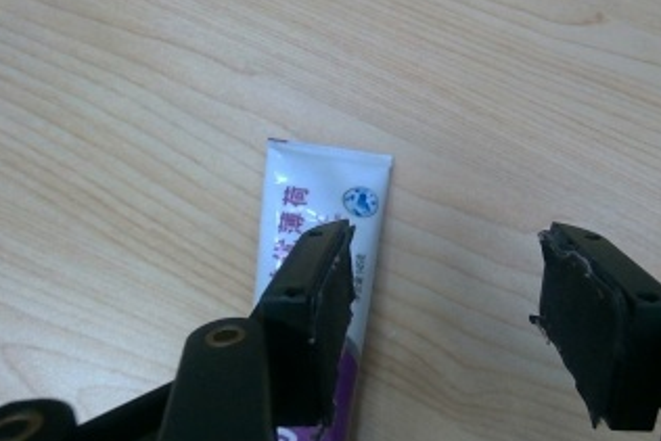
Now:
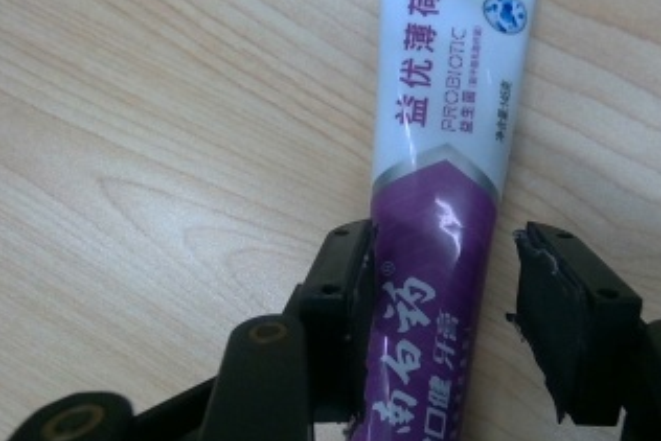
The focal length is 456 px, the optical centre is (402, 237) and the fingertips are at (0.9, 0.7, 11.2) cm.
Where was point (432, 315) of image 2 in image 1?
out of view
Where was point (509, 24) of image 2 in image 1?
[363, 209]
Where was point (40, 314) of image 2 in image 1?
out of view
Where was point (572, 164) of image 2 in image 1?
[424, 314]
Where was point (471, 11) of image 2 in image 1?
[333, 201]
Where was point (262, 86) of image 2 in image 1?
[166, 259]
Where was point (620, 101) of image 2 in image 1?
[459, 263]
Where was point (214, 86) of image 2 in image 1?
[123, 260]
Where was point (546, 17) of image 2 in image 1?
[397, 200]
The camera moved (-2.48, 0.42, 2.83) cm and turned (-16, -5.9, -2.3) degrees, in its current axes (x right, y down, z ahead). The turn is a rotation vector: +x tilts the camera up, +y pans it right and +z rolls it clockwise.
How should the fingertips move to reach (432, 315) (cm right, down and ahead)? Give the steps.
In image 1: out of view, so can't triangulate
Depth by eye: about 10.4 cm
Right of the camera = (x - centre x) * depth / focal length = (432 - 402) * 10.4 / 456 = 0.7 cm
Down from the camera = (y - centre y) * depth / focal length = (315 - 237) * 10.4 / 456 = 1.8 cm
Offset = (right, down, depth) - fingertips = (0.7, 1.8, 10.4) - (0.9, 0.7, 11.2) = (-0.2, 1.1, -0.8) cm
Between the fingers? yes
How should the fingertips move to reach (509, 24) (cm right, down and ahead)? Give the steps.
In image 1: (363, 209)
Lens distortion: small
Without the rotation = (363, 209) rotated by (16, 5.9, 2.3) degrees = (413, 75)
Disparity in x = 413 - 509 = -96 px
Pixels from centre = 413 - 402 = 11 px
Depth = (focal length * move right - pixels from centre * move ahead) / disparity = (456 * (-2.48) - 11 * 2.83) / (-96) = (-1130.88 - 31.13) / (-96) = -1162.01 / (-96) = 12.1 cm
Right of the camera = (x - centre x) * depth / focal length = (509 - 402) * 12.1 / 456 = 2.8 cm
Down from the camera = (y - centre y) * depth / focal length = (24 - 237) * 12.1 / 456 = -5.7 cm
Offset = (right, down, depth) - fingertips = (2.8, -5.7, 12.1) - (0.9, 0.7, 11.2) = (1.9, -6.4, 0.9) cm
Between the fingers? no
